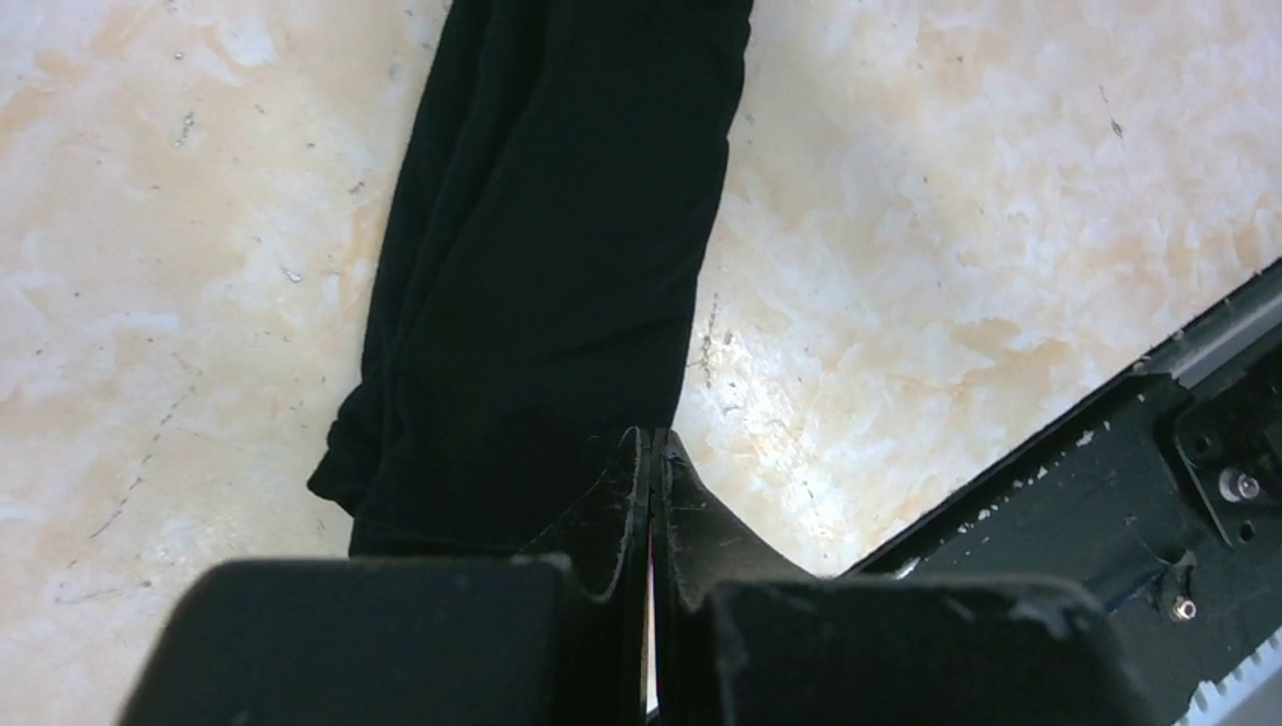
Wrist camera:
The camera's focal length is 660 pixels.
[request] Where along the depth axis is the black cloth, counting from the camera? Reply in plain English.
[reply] The picture puts the black cloth at a depth of 20.4 centimeters.
